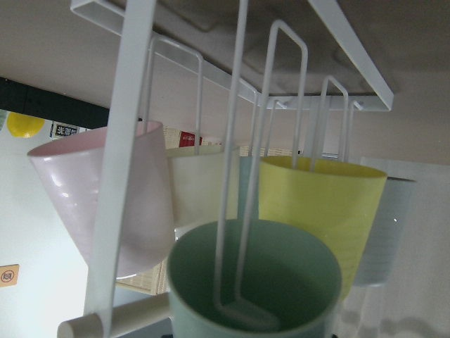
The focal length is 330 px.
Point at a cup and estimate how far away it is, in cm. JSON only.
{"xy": [291, 271], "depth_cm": 17.5}
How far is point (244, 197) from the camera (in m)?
0.27
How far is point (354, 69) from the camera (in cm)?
24.4
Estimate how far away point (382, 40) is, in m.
0.19
